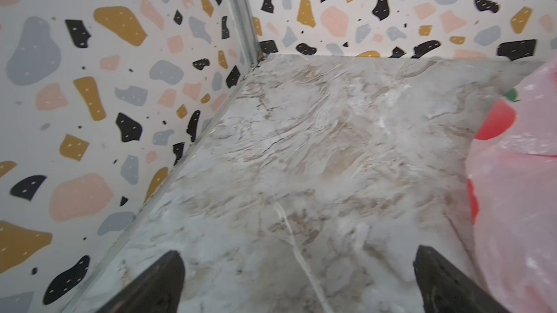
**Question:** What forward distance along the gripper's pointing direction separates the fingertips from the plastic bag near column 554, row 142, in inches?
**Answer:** 4.0 inches

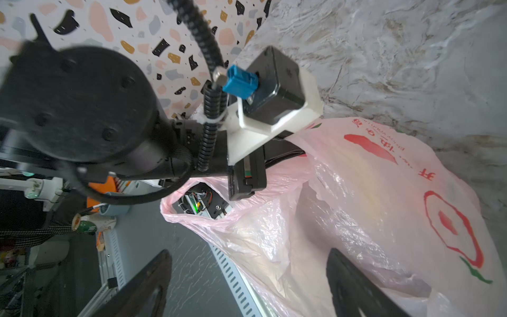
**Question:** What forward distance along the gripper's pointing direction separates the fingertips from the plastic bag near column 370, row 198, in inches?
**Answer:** 2.4 inches

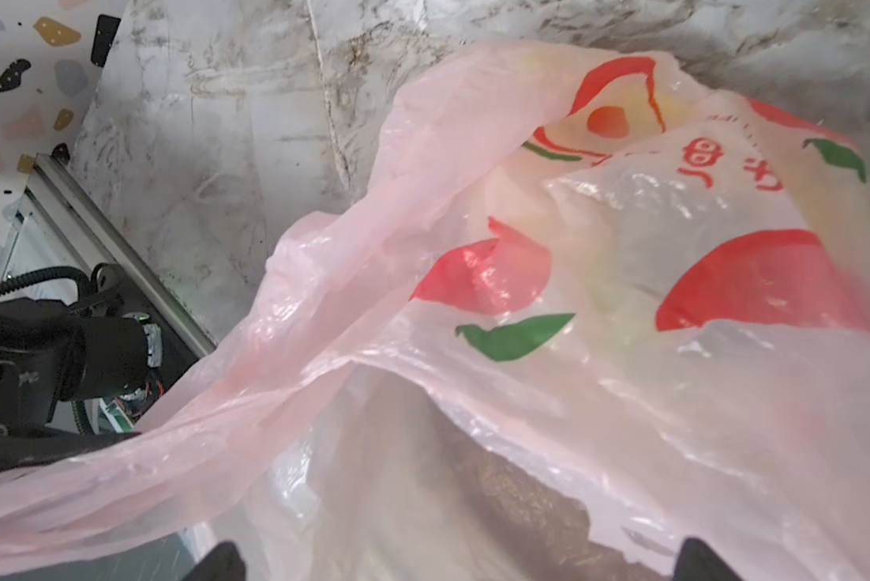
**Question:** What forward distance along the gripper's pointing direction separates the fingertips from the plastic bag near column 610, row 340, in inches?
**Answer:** 2.5 inches

